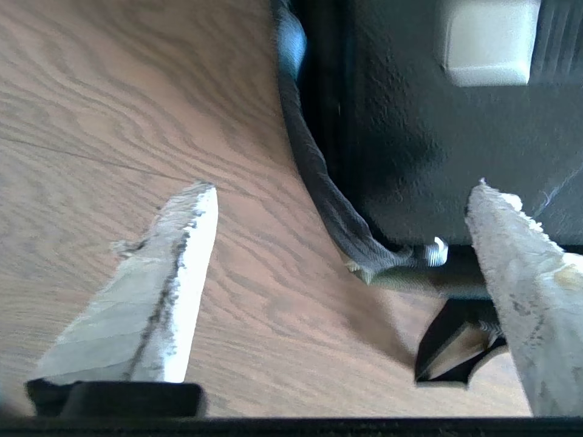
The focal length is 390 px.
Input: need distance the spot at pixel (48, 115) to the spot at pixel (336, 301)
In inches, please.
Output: 11
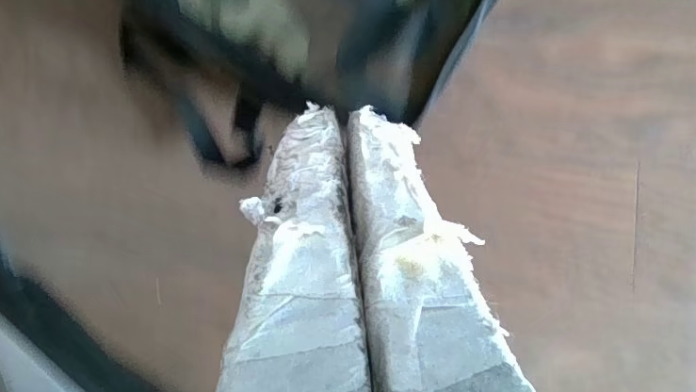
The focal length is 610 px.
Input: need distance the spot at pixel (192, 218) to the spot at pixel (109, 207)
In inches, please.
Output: 3
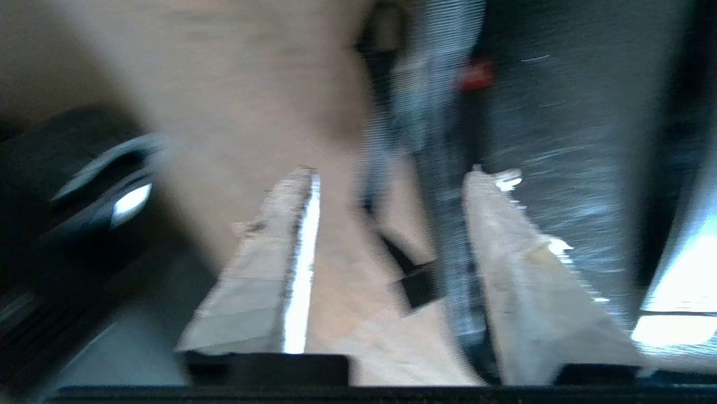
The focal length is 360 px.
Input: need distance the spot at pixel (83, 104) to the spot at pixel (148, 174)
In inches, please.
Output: 4
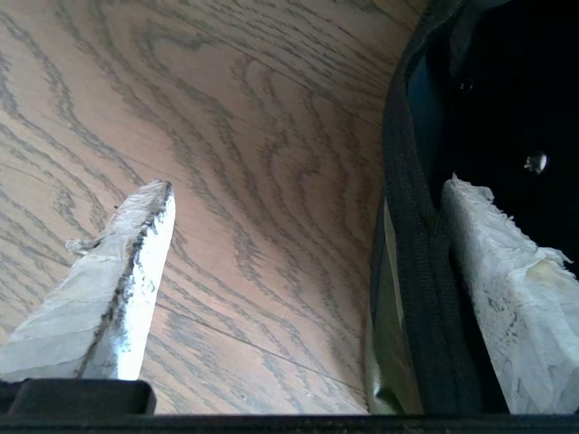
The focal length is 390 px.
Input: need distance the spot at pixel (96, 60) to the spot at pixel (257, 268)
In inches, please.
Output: 5
